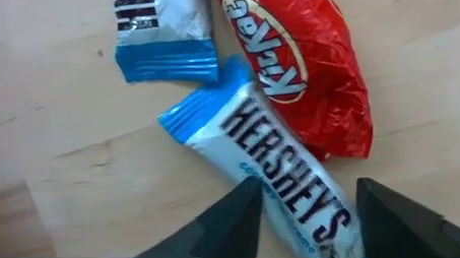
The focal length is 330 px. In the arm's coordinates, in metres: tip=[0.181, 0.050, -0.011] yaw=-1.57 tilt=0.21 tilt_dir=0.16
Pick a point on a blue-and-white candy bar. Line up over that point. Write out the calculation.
Blue-and-white candy bar: pixel (276, 166)
Going straight down, the gripper lands at: (309, 191)
Offset right in the image ~ -0.011 m
Offset up in the image ~ 0.010 m
Image right, in the arm's axes = (cos(yaw), sin(yaw)) = (cos(-1.57), sin(-1.57)) = (0.001, -1.000)
Image up, in the arm's axes = (-sin(yaw), cos(yaw)) = (1.000, 0.001)
Move = offset right * image right + offset up * image up = -0.011 * (0.001, -1.000) + 0.010 * (1.000, 0.001) = (0.010, 0.011) m
New position = tip + move = (0.181, 0.050) + (0.010, 0.011) = (0.191, 0.061) m
Distance to move = sqrt(0.010**2 + 0.011**2) = 0.015 m
Lined up before moving (within 0.02 m)? 0.015 < 0.02, so yes
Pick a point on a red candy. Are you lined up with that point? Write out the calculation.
Red candy: pixel (291, 50)
Going straight down, the gripper lands at: (309, 191)
Offset right in the image ~ -0.006 m
Offset up in the image ~ 0.044 m
Image right, in the arm's axes = (cos(yaw), sin(yaw)) = (cos(-1.57), sin(-1.57)) = (0.001, -1.000)
Image up, in the arm's axes = (-sin(yaw), cos(yaw)) = (1.000, 0.001)
Move = offset right * image right + offset up * image up = -0.006 * (0.001, -1.000) + 0.044 * (1.000, 0.001) = (0.044, 0.006) m
New position = tip + move = (0.181, 0.050) + (0.044, 0.006) = (0.225, 0.056) m
Distance to move = sqrt(0.044**2 + 0.006**2) = 0.044 m
Lined up (within 0.02 m)? 0.044 >= 0.02, so no
